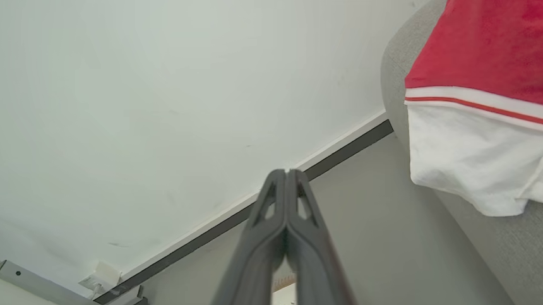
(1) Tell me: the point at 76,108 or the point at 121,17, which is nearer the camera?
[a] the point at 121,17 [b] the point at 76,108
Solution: [a] the point at 121,17
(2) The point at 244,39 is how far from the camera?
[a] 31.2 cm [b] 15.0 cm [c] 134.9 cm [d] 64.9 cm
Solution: [d] 64.9 cm
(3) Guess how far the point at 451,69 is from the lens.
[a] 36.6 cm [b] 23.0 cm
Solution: [b] 23.0 cm
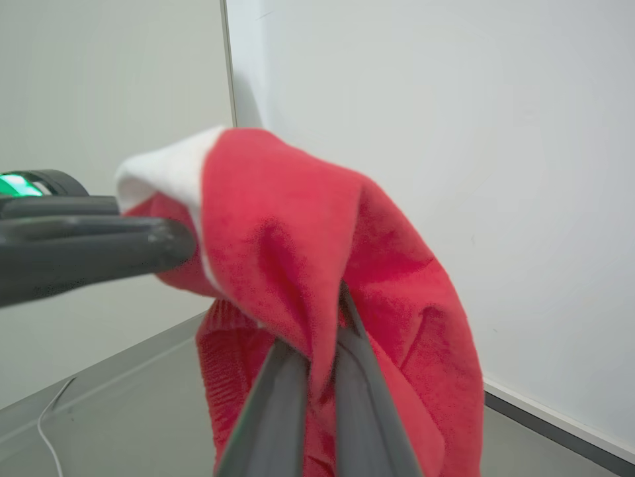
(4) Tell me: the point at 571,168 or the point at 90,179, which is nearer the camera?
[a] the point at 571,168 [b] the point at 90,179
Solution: [a] the point at 571,168
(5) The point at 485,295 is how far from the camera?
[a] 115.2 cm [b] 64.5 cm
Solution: [b] 64.5 cm
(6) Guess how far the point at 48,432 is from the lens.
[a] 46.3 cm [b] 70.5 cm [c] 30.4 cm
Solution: [b] 70.5 cm
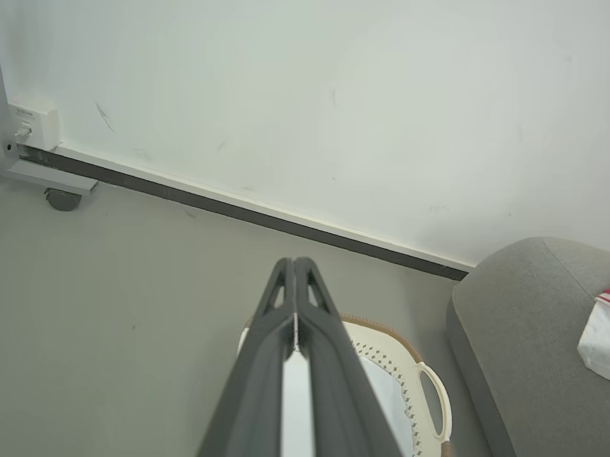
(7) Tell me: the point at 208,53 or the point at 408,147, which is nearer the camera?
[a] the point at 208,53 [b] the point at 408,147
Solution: [a] the point at 208,53
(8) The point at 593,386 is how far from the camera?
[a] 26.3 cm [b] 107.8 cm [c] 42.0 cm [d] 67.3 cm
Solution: [c] 42.0 cm
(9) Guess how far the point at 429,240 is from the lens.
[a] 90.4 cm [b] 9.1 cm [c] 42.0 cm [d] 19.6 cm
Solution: [a] 90.4 cm
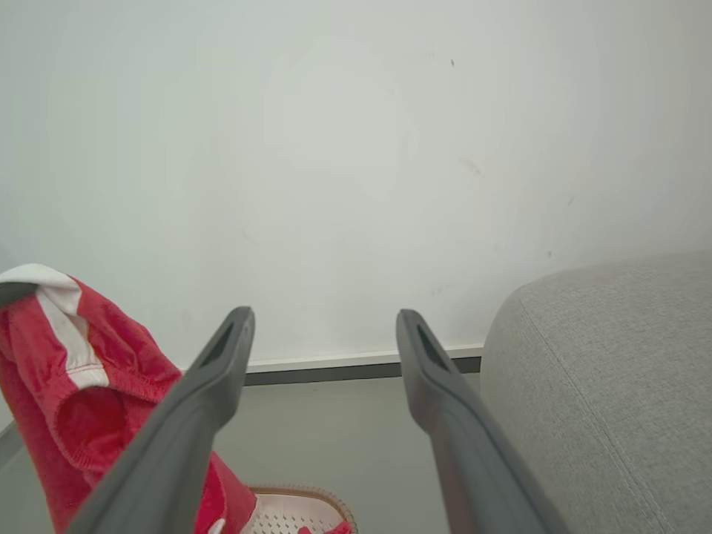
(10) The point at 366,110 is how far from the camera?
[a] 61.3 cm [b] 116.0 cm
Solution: [a] 61.3 cm
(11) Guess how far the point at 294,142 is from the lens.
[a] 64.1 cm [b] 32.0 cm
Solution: [a] 64.1 cm
